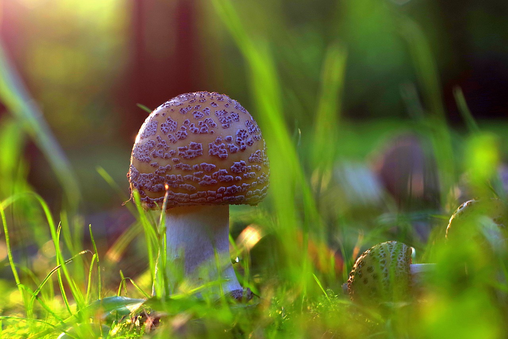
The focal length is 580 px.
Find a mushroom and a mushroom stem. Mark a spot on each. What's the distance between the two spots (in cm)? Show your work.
Mushroom: pixel (200, 178), depth ≈ 25.9 cm
Mushroom stem: pixel (200, 247), depth ≈ 28.3 cm
Difference across the image ≈ 3.4 cm
Depth difference = 28.3 − 25.9 = 2.4 cm
Distance = √(difference across the image² + depth difference²) = √(3.4² + 2.4²) = 4.2 cm
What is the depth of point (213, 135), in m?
0.262
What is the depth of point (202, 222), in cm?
28.3
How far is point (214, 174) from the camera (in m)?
0.260
